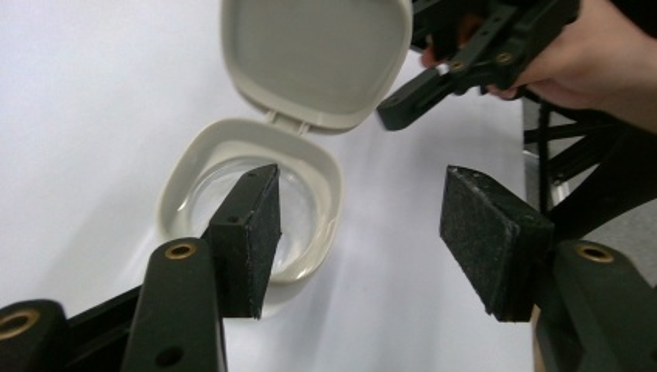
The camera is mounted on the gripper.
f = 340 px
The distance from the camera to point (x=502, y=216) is 3.0 inches.
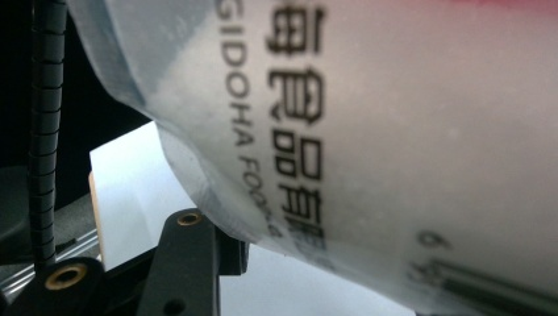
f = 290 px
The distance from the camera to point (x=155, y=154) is 12.6 inches.
